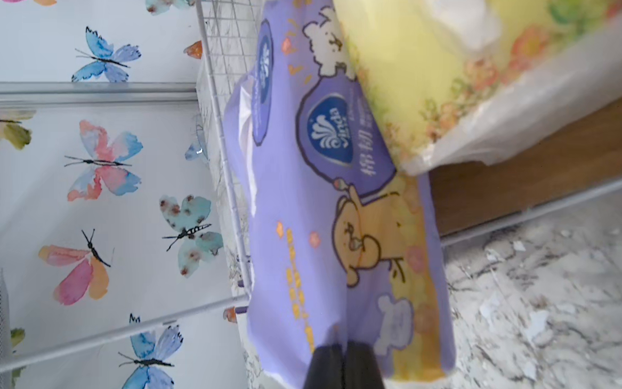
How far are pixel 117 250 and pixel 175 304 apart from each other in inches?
5.26

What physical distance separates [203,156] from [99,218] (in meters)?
0.206

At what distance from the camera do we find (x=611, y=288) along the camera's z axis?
11.2cm

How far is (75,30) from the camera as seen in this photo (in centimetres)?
56.1

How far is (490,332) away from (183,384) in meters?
0.604

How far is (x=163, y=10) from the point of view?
1.842ft

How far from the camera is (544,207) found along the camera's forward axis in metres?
0.123

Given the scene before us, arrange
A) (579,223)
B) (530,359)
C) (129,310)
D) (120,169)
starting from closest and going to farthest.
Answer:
1. (579,223)
2. (530,359)
3. (129,310)
4. (120,169)

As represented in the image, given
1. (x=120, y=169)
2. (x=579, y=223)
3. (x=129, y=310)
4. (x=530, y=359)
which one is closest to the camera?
(x=579, y=223)

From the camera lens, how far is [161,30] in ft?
1.955

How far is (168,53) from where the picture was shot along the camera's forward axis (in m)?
0.647

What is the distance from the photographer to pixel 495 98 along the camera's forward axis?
0.073 m

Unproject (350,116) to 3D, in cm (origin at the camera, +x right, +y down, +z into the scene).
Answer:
(1.3, -2.2, 10.8)

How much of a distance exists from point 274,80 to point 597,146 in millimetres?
96

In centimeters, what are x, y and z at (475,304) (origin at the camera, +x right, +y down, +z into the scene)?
(7.5, 4.6, 16.2)

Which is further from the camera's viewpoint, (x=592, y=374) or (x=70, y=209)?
(x=70, y=209)

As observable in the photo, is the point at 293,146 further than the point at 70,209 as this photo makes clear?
No

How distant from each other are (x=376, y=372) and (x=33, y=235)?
707mm

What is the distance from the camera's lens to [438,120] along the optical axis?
0.088 metres

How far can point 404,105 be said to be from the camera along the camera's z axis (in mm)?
96

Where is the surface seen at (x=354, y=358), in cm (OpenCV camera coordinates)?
(1.1, 3.6, 8.7)

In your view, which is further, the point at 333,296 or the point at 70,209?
the point at 70,209

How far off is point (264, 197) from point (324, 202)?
25 millimetres
